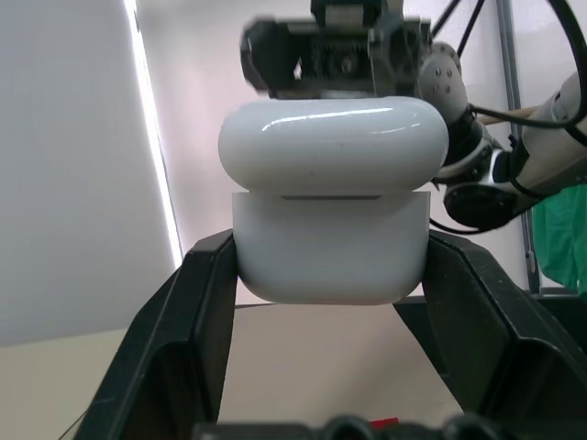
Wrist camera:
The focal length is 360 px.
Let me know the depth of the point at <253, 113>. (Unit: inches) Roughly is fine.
3 inches
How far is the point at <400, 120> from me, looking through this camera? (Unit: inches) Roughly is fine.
3 inches
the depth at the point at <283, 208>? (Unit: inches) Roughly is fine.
3 inches
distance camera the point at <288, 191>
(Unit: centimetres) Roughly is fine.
8 centimetres
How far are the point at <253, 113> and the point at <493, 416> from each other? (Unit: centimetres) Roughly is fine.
8 centimetres
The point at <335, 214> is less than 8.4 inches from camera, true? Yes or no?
yes
